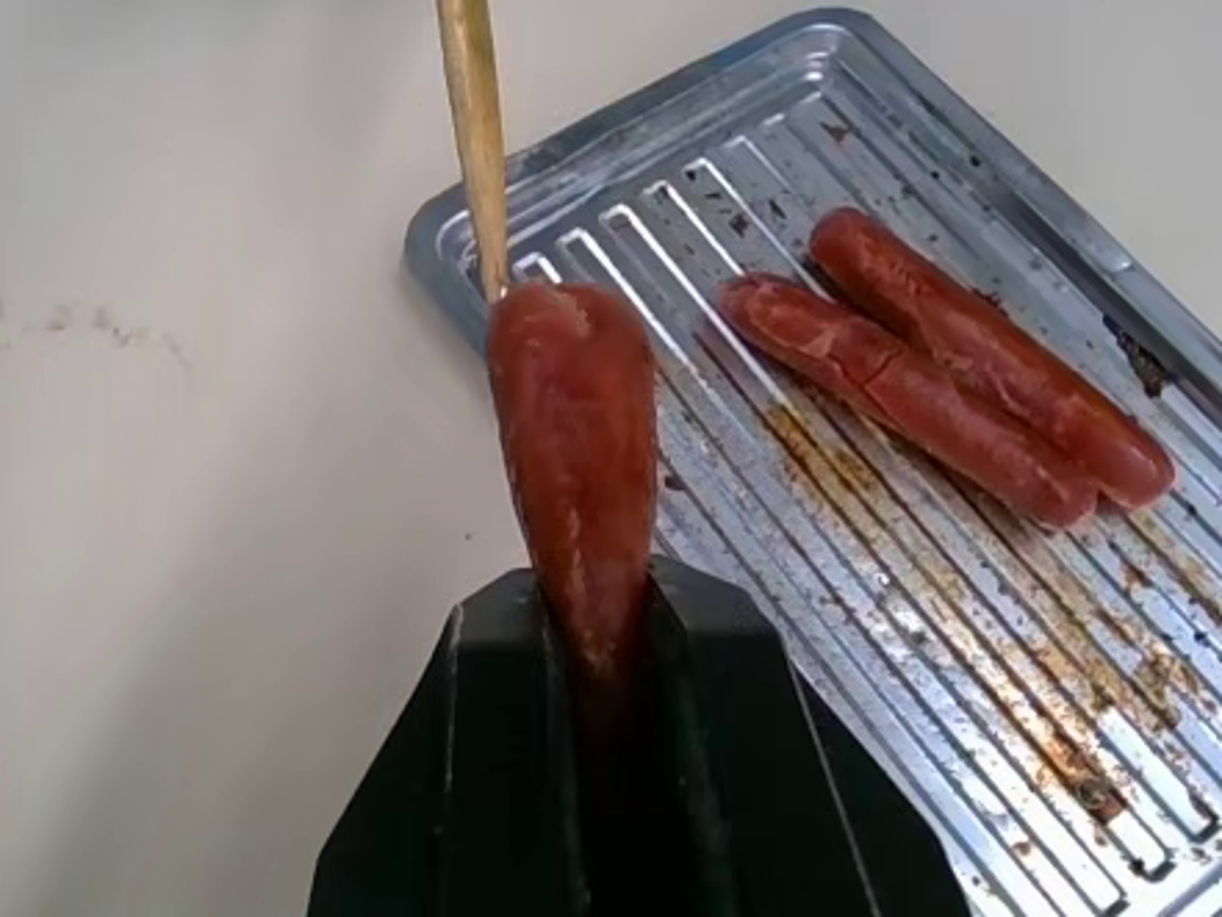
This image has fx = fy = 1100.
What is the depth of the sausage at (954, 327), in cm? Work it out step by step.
Actual size ≈ 9.3 cm
Edges: (817, 224), (1166, 488)
Size in pixels = sqrt((1166 - 817)^2 + (488 - 224)^2) = 438 px
Depth = focal length * actual size / size in pixels = 1100 * 9.3 / 438 = 23.4 cm
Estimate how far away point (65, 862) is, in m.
0.21
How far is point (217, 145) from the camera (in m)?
0.27
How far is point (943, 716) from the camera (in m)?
0.22
